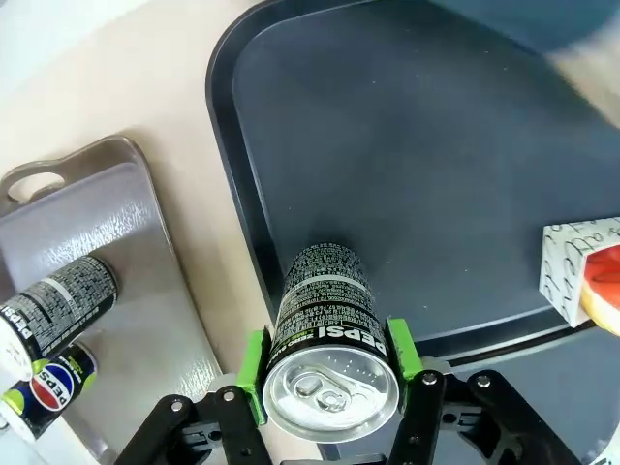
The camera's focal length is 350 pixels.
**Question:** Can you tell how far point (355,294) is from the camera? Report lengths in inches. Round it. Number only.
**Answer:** 6

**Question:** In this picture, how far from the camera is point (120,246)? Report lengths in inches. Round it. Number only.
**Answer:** 10

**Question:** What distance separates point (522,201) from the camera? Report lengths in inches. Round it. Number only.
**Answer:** 8

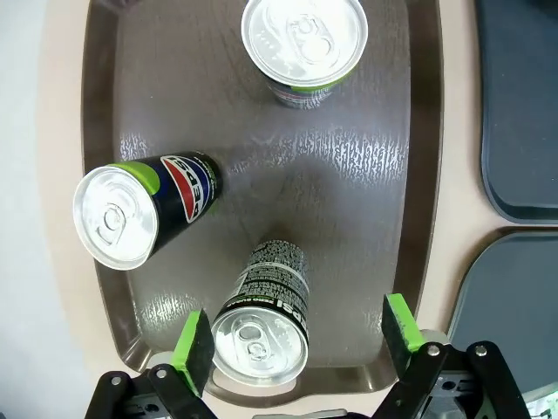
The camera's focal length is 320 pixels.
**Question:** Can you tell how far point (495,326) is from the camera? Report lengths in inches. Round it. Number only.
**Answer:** 11

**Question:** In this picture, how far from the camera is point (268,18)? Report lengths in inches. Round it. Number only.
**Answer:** 4

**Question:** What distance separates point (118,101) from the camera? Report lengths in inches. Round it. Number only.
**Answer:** 9

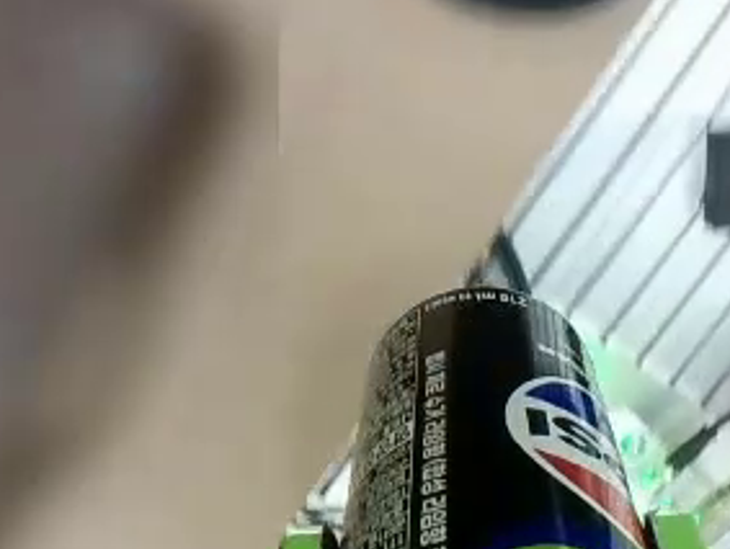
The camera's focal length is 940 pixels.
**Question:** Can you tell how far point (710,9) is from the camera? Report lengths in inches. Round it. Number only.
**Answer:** 19

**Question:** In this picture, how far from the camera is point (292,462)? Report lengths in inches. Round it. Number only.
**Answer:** 15

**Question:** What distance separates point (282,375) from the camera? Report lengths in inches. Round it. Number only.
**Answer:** 15

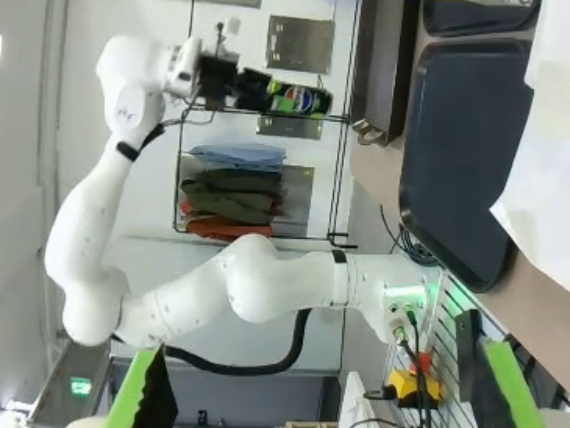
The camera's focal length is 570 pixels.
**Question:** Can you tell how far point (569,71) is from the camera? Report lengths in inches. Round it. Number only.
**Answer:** 15

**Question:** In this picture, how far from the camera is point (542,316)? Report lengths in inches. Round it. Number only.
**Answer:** 18

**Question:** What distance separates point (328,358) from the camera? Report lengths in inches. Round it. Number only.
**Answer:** 190

